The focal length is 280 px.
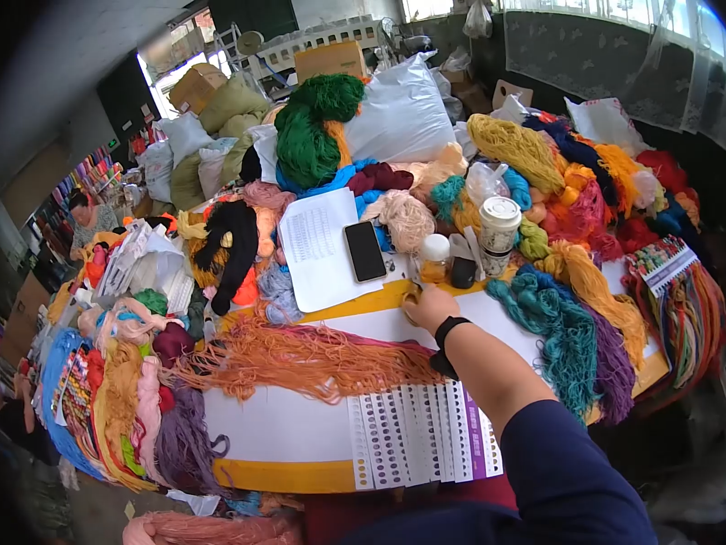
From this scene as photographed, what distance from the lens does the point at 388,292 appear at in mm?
652

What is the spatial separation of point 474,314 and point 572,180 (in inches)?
19.29

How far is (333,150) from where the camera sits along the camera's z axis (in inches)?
29.22

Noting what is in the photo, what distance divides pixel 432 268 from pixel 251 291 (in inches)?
19.01

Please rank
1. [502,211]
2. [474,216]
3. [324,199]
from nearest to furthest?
[502,211], [474,216], [324,199]

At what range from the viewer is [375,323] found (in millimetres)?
598

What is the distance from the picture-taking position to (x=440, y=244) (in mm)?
586

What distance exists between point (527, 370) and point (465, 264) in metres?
0.40

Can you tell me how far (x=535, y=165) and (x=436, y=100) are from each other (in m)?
0.38

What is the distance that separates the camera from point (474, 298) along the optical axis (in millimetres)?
594

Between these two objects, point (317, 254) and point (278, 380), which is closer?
point (278, 380)

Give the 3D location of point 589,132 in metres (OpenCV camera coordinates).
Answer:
(0.986, -0.635, 0.818)

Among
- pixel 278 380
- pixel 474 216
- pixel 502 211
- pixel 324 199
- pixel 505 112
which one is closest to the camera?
pixel 502 211

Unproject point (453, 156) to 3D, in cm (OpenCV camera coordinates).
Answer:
(27.1, -35.5, 76.9)

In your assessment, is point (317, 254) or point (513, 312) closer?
point (513, 312)

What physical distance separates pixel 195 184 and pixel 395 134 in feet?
7.42

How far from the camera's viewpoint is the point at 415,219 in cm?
67.5

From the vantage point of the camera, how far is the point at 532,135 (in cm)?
66.7

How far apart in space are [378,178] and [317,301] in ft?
1.21

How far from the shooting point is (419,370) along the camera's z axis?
0.50m

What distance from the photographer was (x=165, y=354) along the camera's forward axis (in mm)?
553

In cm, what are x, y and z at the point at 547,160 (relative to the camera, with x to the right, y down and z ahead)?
(53.7, -33.7, 64.6)
